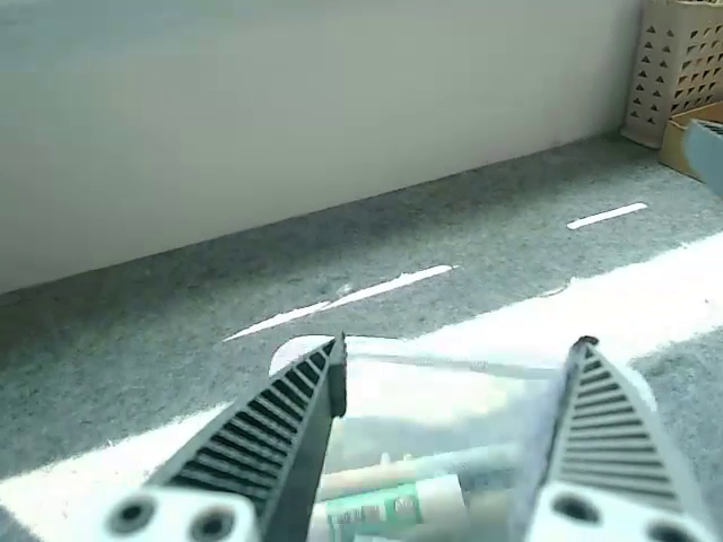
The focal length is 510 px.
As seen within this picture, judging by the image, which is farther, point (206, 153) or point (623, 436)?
point (206, 153)

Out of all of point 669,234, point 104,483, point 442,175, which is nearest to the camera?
point 104,483

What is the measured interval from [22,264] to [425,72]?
0.436 metres

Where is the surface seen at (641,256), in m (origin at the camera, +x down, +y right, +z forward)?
(-0.011, 0.248, 0.454)

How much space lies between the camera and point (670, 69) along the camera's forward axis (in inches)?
22.26

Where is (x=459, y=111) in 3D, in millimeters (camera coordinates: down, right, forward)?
(-176, 109, 568)

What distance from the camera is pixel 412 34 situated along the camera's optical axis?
0.498 m

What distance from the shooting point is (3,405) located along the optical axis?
1.225ft

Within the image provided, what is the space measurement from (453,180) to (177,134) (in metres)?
0.303

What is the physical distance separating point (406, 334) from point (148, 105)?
29.8 cm

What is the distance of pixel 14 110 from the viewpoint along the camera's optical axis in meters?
0.411

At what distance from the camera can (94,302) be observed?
0.465m

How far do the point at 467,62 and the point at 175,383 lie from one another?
0.421 meters

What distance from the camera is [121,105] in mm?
439

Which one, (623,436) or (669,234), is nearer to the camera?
(623,436)

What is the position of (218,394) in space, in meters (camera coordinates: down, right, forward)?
(0.090, -0.102, 0.367)

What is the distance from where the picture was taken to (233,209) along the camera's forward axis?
533 millimetres

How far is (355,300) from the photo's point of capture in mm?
437

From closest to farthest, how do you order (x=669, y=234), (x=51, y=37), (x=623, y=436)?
(x=623, y=436)
(x=51, y=37)
(x=669, y=234)

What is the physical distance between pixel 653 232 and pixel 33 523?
536mm

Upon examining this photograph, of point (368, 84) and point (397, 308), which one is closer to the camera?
point (397, 308)

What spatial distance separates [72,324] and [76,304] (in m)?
0.030

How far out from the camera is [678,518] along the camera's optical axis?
0.229 feet
